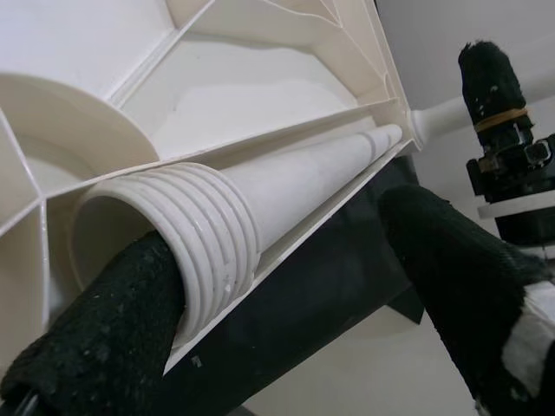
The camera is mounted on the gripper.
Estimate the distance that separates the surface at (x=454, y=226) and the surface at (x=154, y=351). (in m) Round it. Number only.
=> 0.07
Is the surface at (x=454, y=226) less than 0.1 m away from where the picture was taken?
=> Yes.
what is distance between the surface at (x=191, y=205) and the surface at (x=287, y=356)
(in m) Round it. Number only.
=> 0.15
